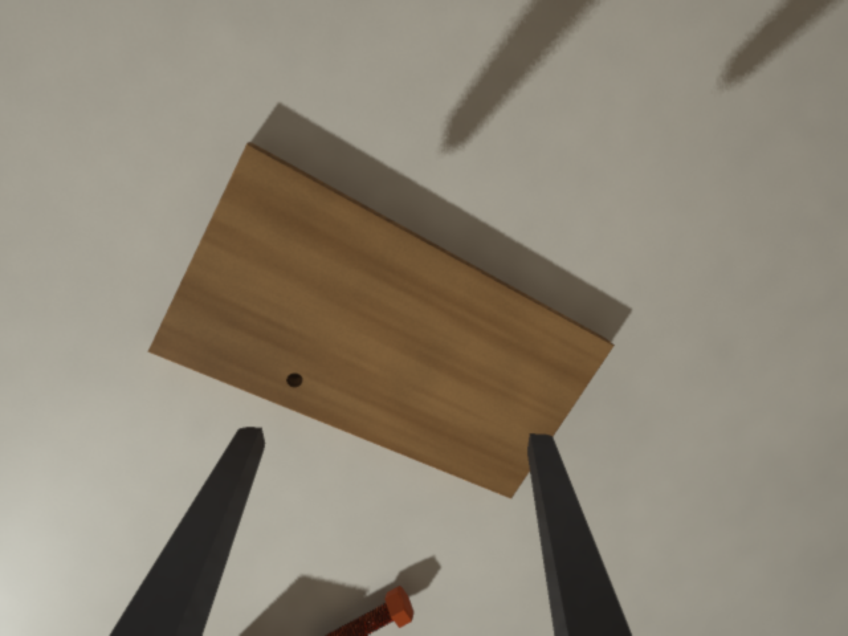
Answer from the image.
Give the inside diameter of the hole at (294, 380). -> 0.5 centimeters.
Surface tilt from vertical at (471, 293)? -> 90 deg.
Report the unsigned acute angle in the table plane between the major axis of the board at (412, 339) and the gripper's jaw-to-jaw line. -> 30 deg.
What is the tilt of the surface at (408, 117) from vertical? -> 90 deg.
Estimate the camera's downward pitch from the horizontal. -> 69 deg.
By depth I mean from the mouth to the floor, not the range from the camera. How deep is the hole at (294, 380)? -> 0.7 centimeters.
